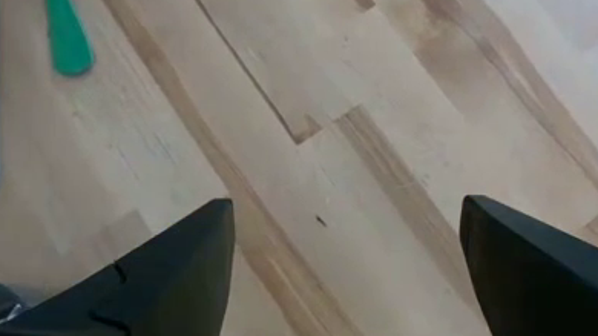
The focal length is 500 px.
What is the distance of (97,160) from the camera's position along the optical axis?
264 mm

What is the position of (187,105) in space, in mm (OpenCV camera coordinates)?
(-60, -34, 272)

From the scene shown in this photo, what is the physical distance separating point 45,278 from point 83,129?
77 millimetres

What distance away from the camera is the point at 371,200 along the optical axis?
0.27m

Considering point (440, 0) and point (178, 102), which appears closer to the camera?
point (178, 102)

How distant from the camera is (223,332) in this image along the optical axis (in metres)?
0.26

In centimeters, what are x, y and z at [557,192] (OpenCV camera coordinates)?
(14.6, 1.4, 27.9)

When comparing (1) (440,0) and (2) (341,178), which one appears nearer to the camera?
(2) (341,178)

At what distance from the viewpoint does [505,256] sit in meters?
0.10

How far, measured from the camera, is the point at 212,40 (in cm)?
27.9

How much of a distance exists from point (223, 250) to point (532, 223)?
58mm

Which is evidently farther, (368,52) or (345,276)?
(368,52)

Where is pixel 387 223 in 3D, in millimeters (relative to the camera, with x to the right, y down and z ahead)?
(47, 29, 270)

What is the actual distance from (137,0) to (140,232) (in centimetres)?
12.9

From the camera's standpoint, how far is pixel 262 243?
0.26m

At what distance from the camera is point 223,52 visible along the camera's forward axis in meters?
0.28

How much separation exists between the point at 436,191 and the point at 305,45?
109mm

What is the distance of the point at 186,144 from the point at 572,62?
232 millimetres

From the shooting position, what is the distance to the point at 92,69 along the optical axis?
27.1cm

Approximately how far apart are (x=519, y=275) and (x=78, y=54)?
253 millimetres

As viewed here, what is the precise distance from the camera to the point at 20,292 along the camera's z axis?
251mm
